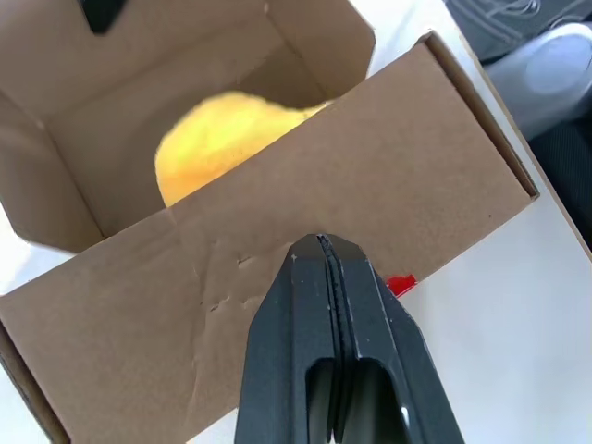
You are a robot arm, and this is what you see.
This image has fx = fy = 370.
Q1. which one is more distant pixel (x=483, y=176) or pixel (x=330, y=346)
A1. Looks like pixel (x=483, y=176).

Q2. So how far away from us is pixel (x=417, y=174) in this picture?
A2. Roughly 10.8 centimetres from the viewpoint.

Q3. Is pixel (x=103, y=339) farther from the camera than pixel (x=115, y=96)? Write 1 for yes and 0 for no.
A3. 0

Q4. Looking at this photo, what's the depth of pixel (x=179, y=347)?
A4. Pixel (x=179, y=347) sits about 9.8 centimetres away.

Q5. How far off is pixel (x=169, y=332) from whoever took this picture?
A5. Estimated at 9.8 centimetres.

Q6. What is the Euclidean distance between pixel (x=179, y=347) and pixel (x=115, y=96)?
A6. ~19.0 centimetres

